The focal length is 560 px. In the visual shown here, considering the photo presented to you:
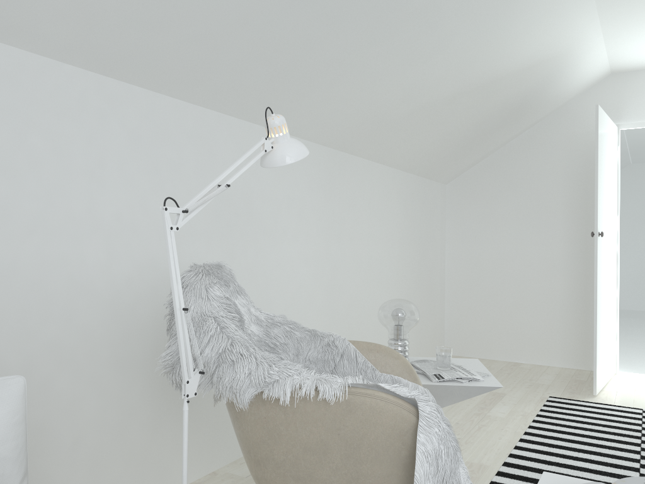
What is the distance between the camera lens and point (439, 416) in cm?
135

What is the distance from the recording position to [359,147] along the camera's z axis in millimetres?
3625

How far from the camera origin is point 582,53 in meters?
3.97

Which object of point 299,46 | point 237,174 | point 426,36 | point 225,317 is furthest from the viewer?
point 426,36

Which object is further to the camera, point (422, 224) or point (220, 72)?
point (422, 224)

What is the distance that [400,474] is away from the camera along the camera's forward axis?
1.39 meters

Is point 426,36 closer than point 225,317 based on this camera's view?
No

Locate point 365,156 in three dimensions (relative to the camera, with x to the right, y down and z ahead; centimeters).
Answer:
(29, -58, 380)

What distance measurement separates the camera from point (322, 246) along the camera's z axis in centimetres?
334

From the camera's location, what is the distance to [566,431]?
10.2 ft

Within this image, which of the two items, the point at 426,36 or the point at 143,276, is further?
the point at 426,36

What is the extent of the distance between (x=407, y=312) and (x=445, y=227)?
3.14 metres

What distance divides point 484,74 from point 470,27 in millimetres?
658

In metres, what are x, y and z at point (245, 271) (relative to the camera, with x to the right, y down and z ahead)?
(-0.37, 0.14, 2.71)

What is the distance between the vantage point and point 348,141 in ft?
11.3

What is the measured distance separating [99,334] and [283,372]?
928 mm

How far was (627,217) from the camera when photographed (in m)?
9.53

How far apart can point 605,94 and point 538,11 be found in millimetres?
1975

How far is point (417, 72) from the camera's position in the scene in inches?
121

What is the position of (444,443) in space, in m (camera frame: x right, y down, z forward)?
(0.30, 0.49, 1.36)

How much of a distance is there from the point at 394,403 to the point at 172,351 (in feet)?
2.02

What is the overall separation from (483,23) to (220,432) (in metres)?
2.43

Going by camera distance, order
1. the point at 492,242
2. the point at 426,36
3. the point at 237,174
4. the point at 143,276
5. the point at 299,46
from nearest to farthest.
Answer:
the point at 237,174
the point at 143,276
the point at 299,46
the point at 426,36
the point at 492,242
